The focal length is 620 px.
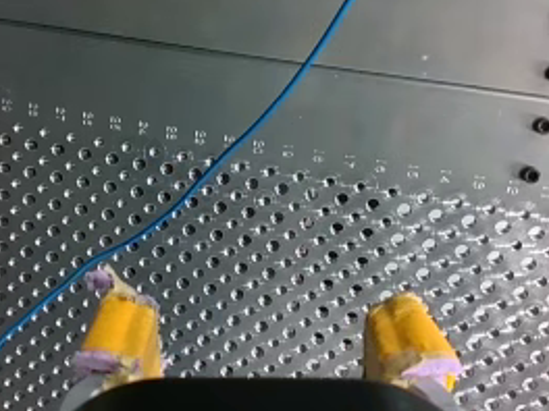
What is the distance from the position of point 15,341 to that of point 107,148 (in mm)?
172

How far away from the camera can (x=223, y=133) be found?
0.41 m

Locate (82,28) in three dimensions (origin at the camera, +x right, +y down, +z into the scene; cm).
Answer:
(-12.6, -11.7, 41.1)

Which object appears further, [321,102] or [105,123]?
[105,123]

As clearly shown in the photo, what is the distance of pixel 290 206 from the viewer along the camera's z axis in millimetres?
414

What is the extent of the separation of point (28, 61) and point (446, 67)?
0.27 meters

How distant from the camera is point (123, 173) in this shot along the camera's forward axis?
43.0cm

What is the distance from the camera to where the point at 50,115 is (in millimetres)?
428

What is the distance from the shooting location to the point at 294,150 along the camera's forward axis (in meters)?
0.41

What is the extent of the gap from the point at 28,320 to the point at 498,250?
336mm

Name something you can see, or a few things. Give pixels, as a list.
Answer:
- blue cable [227, 156]

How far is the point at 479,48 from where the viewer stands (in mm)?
374

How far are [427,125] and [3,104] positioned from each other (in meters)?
0.29

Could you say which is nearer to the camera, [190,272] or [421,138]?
[421,138]

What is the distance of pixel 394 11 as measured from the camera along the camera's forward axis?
37.7cm

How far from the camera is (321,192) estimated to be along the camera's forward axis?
0.41 metres

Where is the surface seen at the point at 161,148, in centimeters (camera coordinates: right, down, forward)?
(-7.6, -3.9, 42.0)

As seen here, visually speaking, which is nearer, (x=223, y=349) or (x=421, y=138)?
(x=421, y=138)
